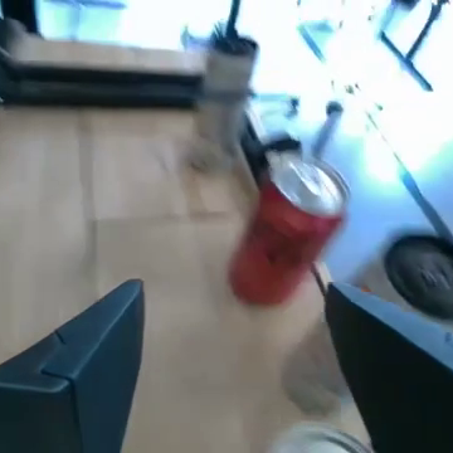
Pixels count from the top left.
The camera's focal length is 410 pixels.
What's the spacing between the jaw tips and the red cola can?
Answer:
16.3 cm
